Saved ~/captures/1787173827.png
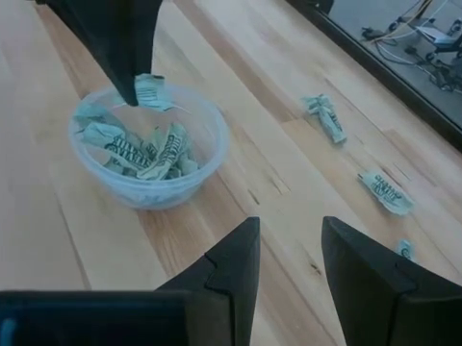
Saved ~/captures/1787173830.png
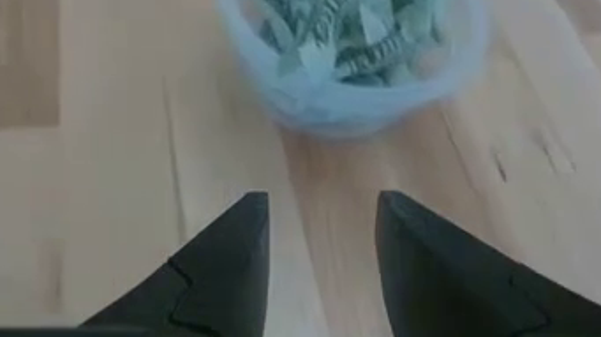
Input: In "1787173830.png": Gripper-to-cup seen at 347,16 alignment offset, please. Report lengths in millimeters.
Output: right by 16 / up by 18
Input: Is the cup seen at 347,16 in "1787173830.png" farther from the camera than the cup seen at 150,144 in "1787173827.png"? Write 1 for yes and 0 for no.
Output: 0
